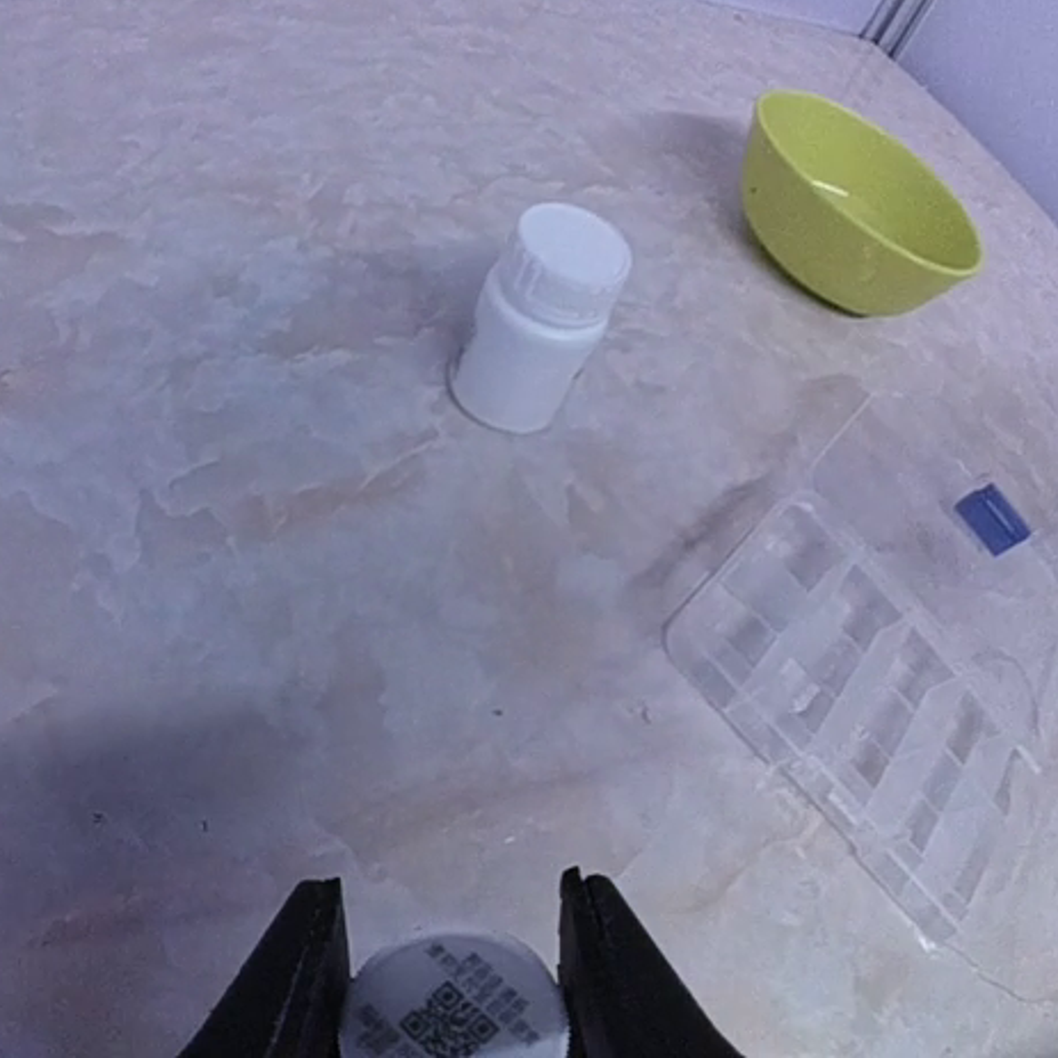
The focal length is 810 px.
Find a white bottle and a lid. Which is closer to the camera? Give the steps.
White bottle: at (556, 282), depth: about 17.6 cm
Lid: at (449, 995), depth: about 7.7 cm
Comparison: 7.7 < 17.6
Closer: lid
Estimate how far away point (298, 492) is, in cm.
19.6
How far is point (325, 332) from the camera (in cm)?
22.5
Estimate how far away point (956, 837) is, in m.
0.187
